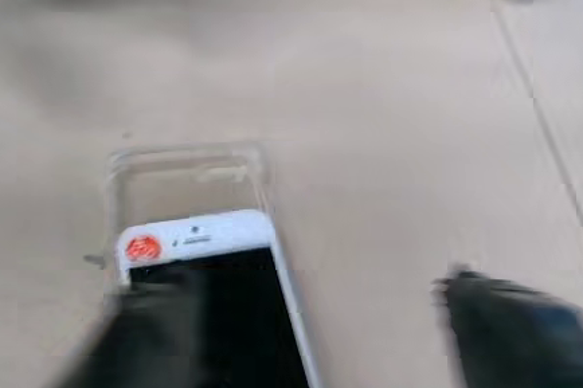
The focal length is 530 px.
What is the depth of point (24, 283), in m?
0.170
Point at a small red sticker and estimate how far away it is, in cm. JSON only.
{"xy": [145, 247], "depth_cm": 17.2}
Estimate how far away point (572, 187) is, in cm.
23.6
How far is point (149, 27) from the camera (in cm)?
21.8
